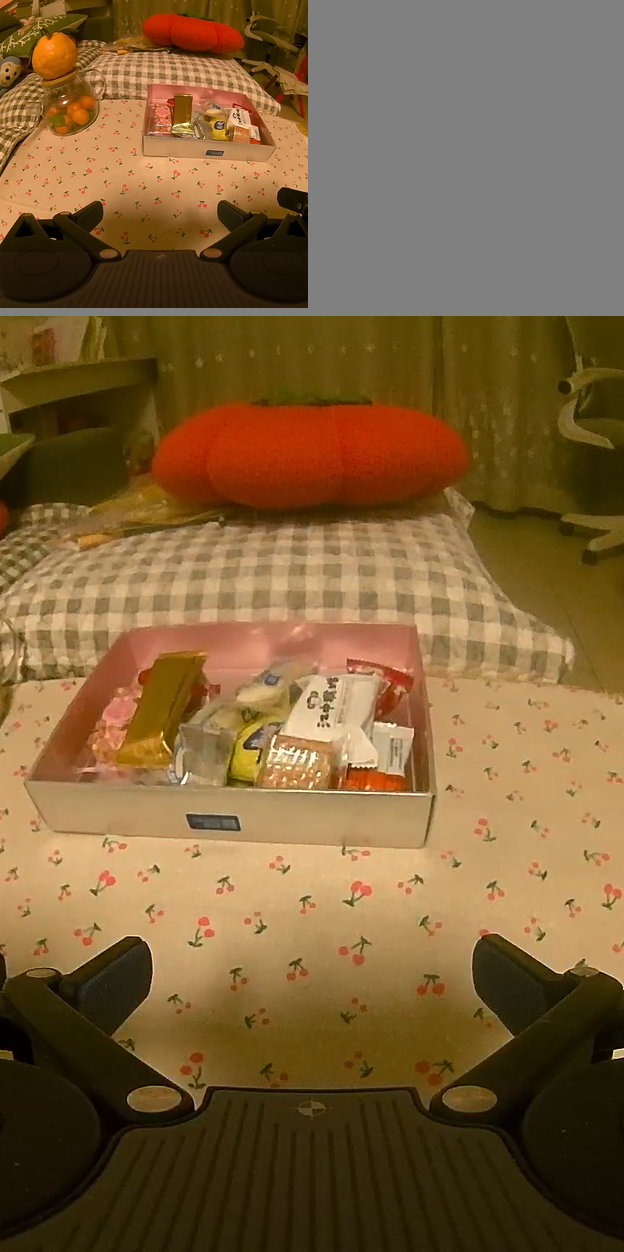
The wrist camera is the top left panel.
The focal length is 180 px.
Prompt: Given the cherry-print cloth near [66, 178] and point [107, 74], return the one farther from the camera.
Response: point [107, 74]

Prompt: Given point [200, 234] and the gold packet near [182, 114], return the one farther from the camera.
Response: gold packet near [182, 114]

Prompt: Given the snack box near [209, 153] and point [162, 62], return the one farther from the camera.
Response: point [162, 62]

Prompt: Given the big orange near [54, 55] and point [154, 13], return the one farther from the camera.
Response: point [154, 13]

